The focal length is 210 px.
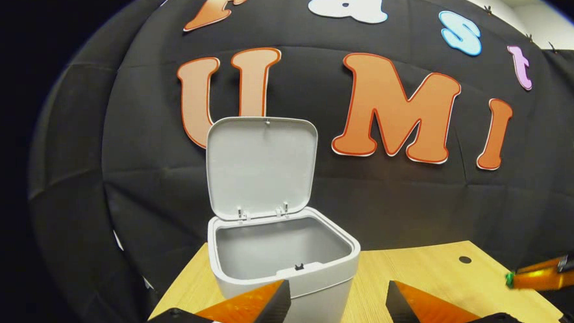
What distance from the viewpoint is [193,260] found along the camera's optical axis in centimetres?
60.4

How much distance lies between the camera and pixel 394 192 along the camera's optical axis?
0.554 metres

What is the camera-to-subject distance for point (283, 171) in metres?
0.397

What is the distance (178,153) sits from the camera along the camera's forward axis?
57.5 cm

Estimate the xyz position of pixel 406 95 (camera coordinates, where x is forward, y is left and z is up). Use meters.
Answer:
(0.460, -0.295, 0.212)

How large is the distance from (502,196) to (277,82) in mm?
984

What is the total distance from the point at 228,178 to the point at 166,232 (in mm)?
534

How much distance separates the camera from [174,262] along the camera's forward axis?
68.0 cm

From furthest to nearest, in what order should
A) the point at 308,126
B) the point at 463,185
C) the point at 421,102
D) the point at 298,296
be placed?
the point at 463,185 > the point at 421,102 > the point at 308,126 > the point at 298,296

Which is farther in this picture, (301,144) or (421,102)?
(421,102)

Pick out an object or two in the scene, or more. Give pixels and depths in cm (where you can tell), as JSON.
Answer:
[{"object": "grey bin", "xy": [282, 273], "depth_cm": 21.5}, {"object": "wooden desk", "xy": [434, 273], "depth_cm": 45.9}, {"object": "small green crumpled paper", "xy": [508, 280]}]

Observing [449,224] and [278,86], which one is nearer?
[278,86]

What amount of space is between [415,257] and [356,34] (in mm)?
856

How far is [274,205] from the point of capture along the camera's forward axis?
40.6cm

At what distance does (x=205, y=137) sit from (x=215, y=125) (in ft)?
0.856

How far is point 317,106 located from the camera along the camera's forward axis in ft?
1.636

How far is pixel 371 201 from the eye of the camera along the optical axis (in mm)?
571

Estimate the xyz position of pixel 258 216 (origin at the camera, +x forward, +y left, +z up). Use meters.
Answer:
(0.390, 0.059, -0.118)
